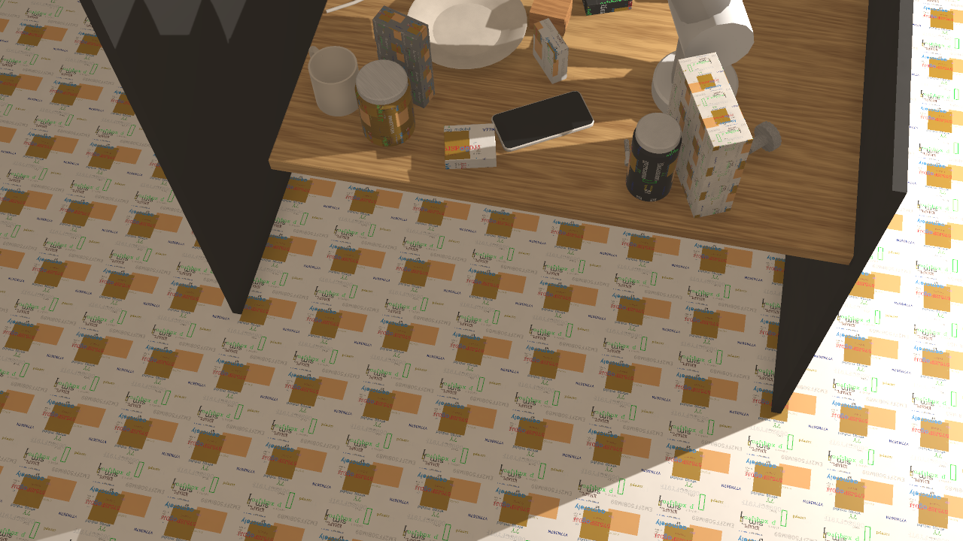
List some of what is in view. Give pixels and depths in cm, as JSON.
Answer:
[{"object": "jar", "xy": [653, 156], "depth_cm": 164.9}]

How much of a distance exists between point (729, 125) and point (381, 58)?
578mm

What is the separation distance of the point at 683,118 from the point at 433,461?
89.9 centimetres

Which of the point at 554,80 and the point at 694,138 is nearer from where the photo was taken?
the point at 694,138

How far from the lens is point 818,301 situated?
1927 millimetres

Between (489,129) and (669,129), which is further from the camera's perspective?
(489,129)

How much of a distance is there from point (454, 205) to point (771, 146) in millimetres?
895

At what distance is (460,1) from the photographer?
1.97 metres

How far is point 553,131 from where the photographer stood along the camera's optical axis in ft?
5.98

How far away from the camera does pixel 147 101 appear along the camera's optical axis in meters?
1.75

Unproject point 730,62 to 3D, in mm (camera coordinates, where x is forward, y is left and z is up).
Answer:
(1714, -386, 322)

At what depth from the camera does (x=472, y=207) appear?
8.185 feet

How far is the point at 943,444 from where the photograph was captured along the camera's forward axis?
7.214 ft

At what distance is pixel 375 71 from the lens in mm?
1743

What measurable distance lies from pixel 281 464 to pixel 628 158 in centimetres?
95.4

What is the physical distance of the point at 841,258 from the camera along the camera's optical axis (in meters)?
1.72

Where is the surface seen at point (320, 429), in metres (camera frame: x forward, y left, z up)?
(2.247, 0.325, -0.322)

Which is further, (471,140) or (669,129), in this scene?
(471,140)
